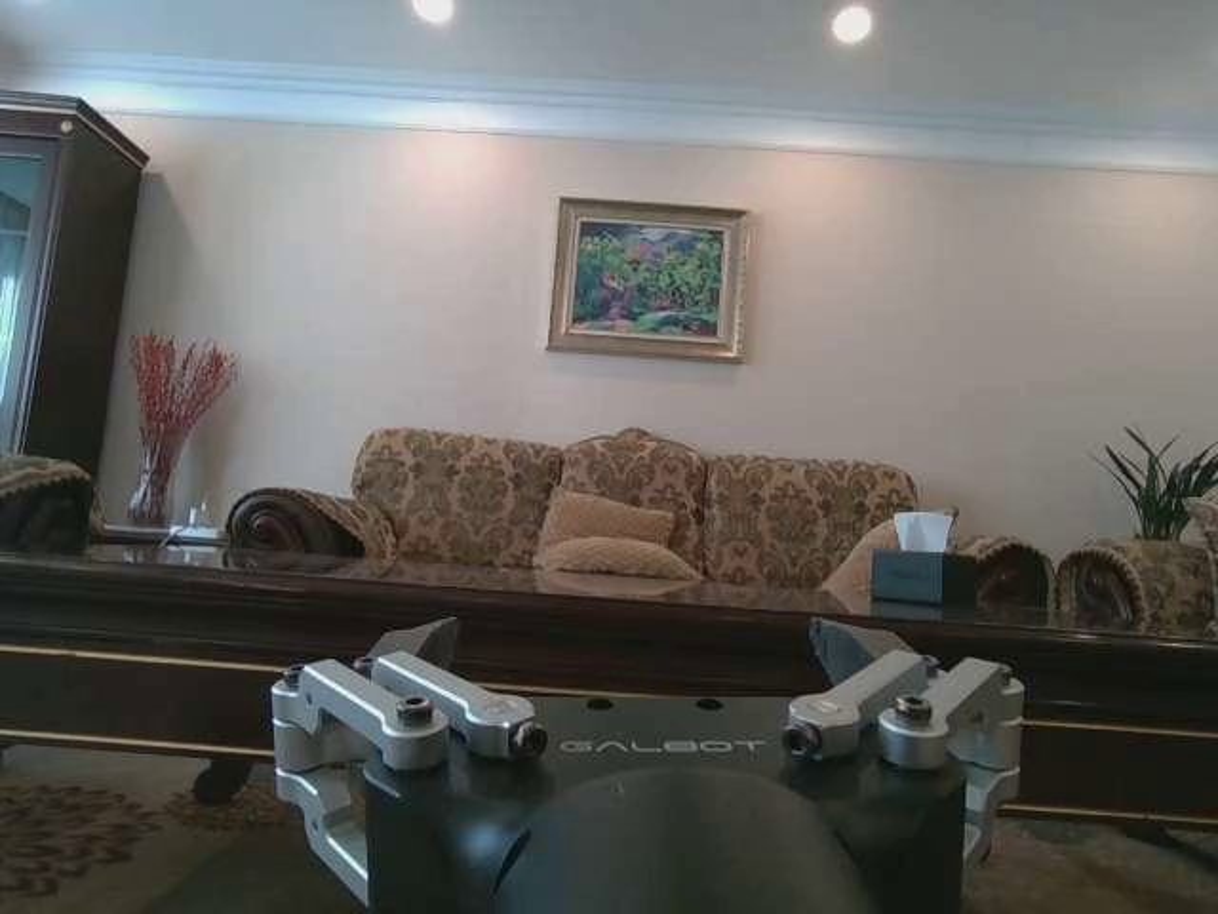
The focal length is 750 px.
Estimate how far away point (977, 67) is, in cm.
284.6
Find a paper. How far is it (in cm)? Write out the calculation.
Location: (923, 532)
Opposite edges: (897, 532), (950, 532)
Size in the image = 950 - 897 = 53 px
Real size: about 8.2 cm
Distance from the camera = focal length * real size / size in the image = 750 * 8.2 / 53 = 116.0 cm
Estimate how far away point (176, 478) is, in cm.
297.0
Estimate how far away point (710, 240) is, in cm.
305.1
